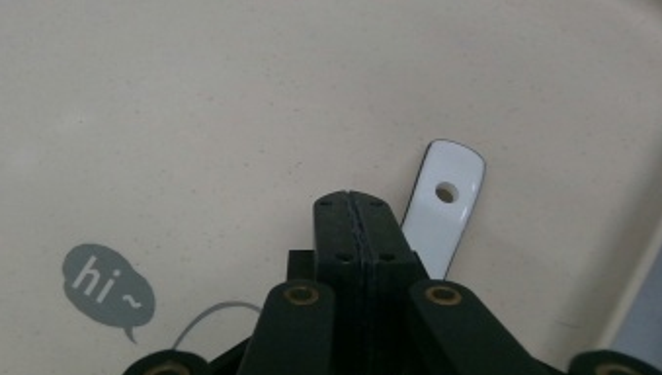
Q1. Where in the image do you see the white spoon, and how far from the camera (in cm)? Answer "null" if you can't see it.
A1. (444, 196), 12.5 centimeters

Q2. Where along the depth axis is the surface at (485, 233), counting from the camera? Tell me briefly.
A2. 12.1 centimeters from the camera.

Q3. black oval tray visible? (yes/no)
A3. no

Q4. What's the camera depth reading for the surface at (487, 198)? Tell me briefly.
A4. 12.5 centimeters from the camera.

